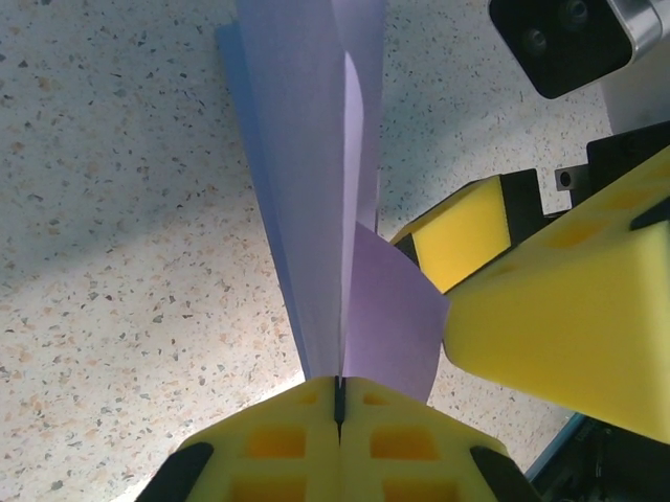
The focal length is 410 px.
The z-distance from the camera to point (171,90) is 176 mm.
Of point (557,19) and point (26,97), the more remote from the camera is point (26,97).
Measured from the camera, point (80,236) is 159 mm away.
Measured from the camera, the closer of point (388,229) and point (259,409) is point (259,409).
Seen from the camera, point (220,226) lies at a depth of 187 mm.
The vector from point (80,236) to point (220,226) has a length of 56 mm.
